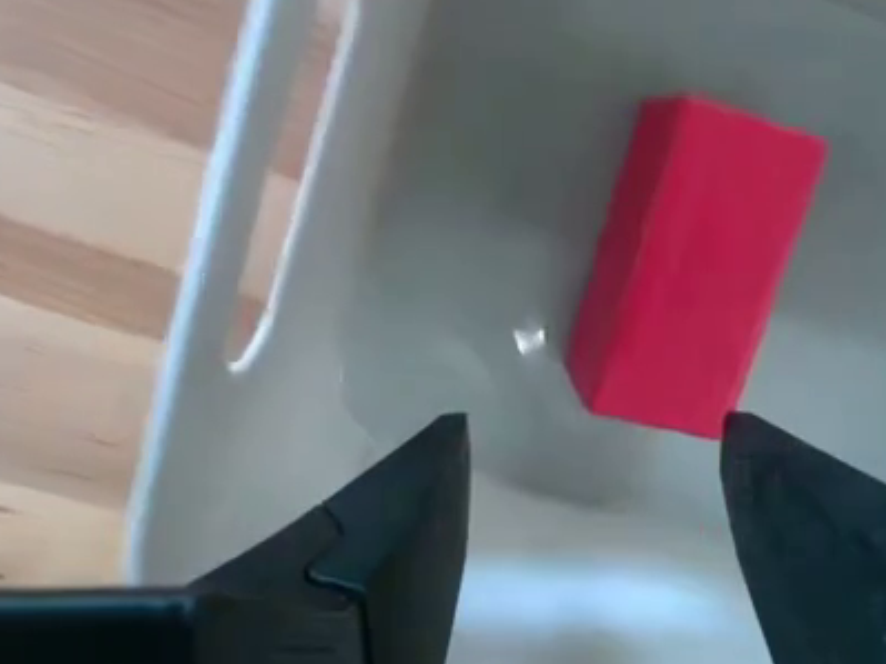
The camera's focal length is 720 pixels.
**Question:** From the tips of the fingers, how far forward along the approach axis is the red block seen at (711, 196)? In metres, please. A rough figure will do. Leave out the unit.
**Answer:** 0.04

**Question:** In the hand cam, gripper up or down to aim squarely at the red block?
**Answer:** up

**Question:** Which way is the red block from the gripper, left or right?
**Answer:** right

